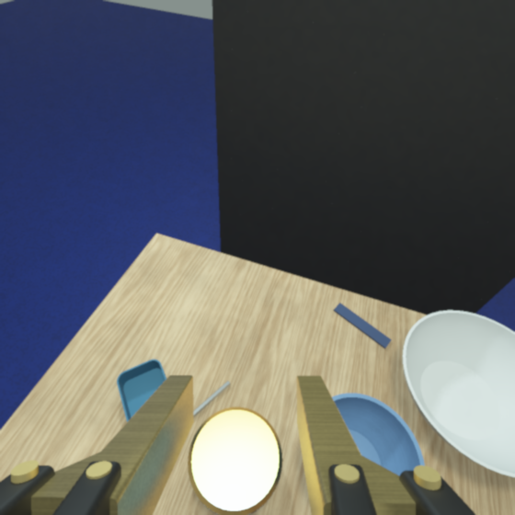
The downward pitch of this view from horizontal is 49 deg.
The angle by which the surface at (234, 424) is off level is 0 deg.
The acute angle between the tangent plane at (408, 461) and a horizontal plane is 75 deg.
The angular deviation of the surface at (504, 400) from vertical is 46 deg.
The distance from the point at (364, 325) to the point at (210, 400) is 8.4 inches.
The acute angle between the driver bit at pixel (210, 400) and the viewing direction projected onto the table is 42 deg.
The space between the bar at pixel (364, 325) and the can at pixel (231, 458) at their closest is 6.7 inches.
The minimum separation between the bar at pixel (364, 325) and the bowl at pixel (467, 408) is 1.3 inches.
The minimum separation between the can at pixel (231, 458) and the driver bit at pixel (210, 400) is 0.7 inches.
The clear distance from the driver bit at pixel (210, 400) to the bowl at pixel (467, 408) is 7.3 inches.
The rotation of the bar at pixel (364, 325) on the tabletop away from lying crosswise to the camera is 43 deg.
